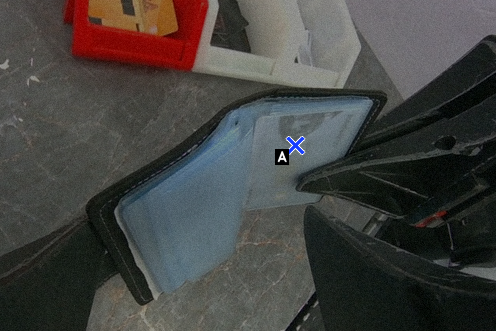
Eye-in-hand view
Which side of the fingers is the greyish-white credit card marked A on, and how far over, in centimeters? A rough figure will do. 5cm to the right
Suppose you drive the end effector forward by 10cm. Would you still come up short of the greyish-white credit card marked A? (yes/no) No
